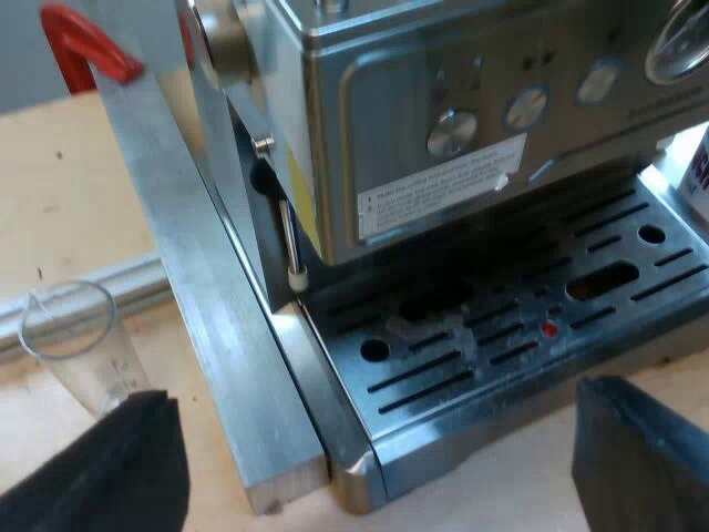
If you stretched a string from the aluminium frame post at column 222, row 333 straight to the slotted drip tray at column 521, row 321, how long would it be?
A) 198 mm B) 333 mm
A
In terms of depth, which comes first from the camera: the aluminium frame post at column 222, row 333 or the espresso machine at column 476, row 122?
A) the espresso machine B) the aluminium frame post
A
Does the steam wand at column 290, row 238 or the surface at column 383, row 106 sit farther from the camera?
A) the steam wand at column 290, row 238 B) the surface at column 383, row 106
A
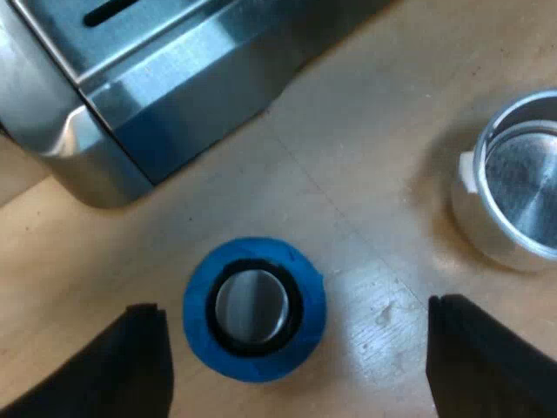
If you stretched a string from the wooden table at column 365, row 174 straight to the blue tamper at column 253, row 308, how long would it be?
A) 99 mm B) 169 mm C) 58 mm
A
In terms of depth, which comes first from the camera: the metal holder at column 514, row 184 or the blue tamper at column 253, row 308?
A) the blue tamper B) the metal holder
A
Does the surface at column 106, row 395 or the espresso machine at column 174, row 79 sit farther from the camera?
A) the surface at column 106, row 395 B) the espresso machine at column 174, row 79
B
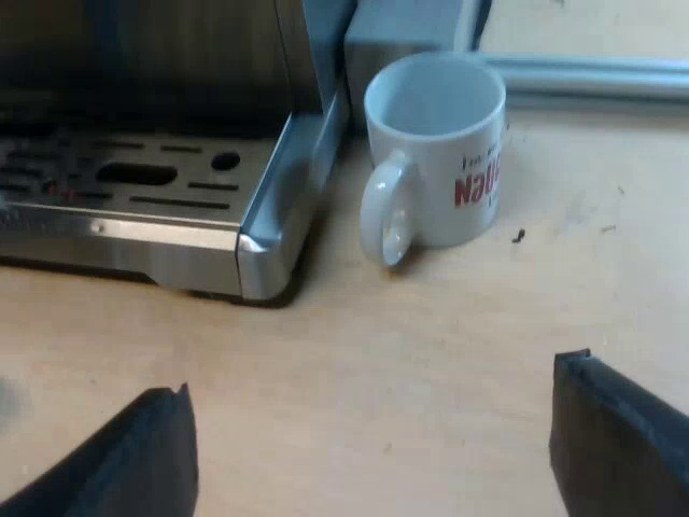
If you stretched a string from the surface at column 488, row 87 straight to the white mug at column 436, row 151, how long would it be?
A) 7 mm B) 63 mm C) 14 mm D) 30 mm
B
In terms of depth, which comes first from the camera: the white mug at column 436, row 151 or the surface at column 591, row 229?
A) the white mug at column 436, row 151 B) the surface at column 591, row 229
A
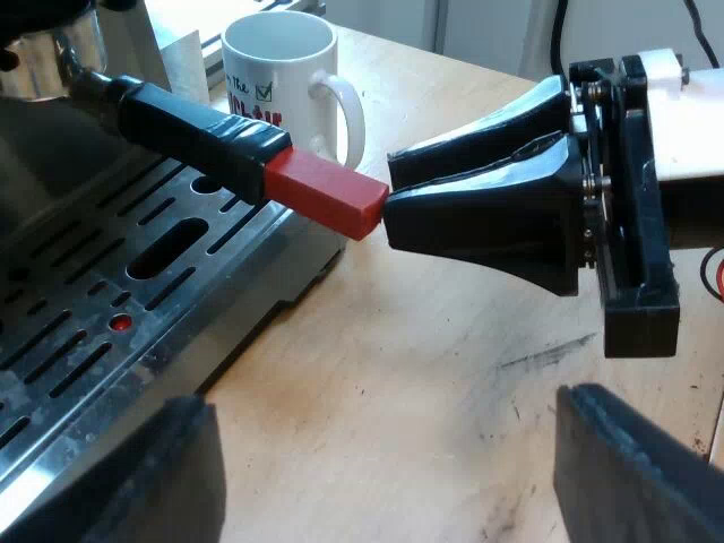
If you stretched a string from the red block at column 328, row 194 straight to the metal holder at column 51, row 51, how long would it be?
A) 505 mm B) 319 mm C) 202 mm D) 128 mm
D
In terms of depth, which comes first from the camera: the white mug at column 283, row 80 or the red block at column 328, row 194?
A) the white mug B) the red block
B
